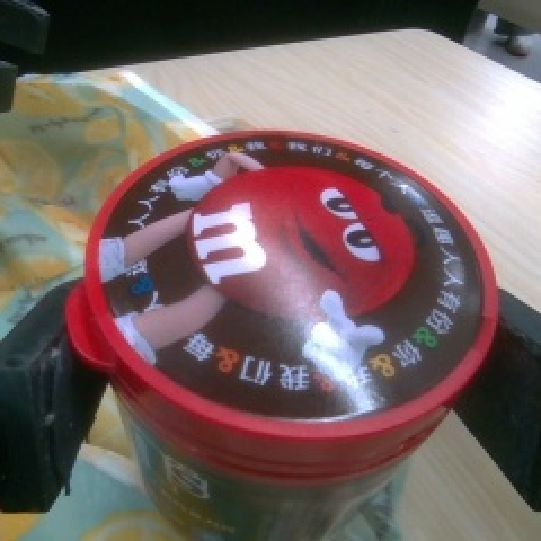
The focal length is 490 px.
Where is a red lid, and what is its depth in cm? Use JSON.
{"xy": [282, 312], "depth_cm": 7.1}
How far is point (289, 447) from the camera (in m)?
0.062
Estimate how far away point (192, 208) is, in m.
0.084
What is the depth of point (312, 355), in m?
0.067
